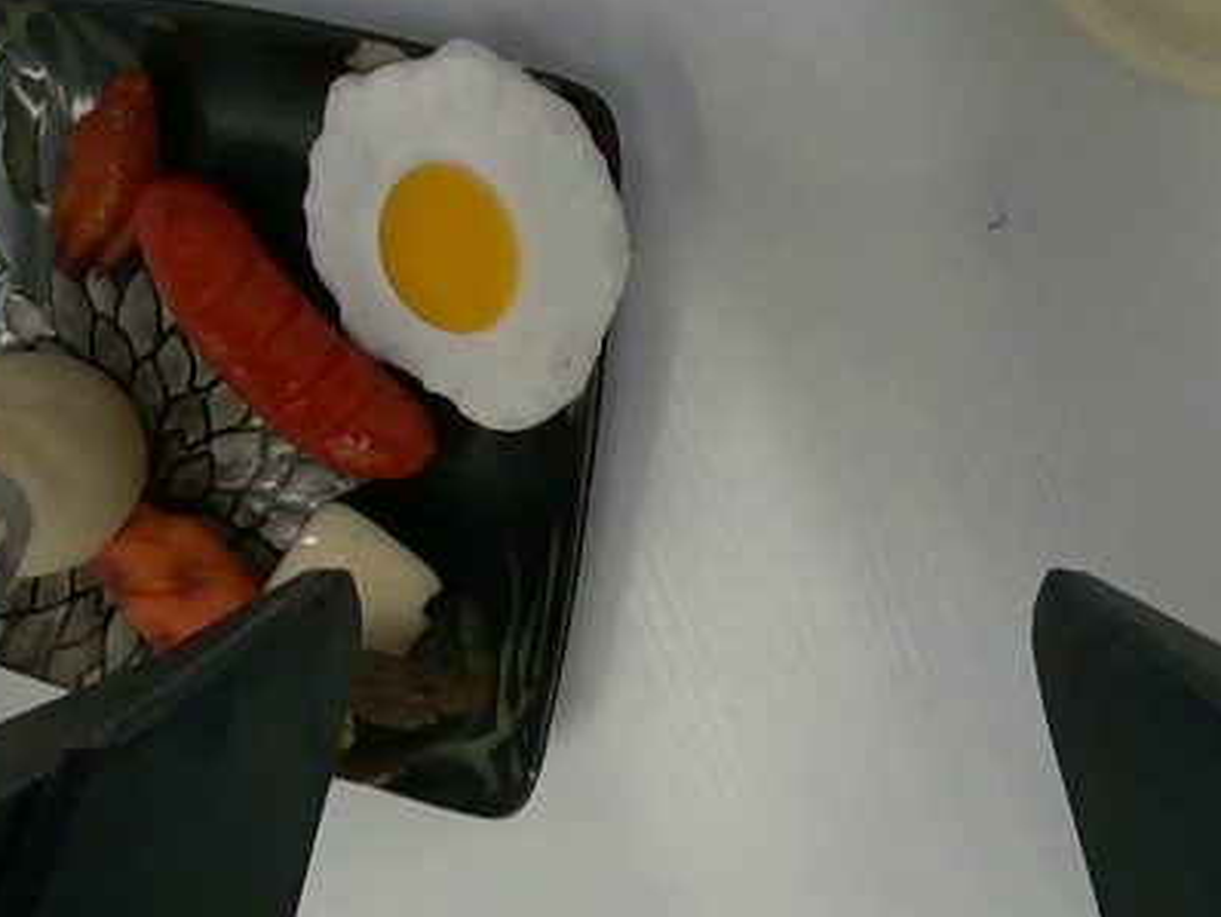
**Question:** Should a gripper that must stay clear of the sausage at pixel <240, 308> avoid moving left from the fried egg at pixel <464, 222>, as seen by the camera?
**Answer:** Yes.

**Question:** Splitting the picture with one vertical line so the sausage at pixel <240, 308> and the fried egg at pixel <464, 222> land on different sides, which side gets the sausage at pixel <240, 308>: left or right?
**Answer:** Left.

